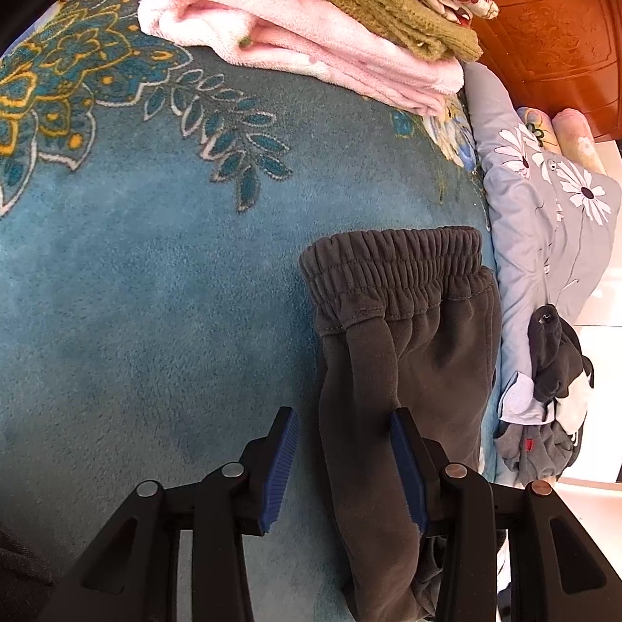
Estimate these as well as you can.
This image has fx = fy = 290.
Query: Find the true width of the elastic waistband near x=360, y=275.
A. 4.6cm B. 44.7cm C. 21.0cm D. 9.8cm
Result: A
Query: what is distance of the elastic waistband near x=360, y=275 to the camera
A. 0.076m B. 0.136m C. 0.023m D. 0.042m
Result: B
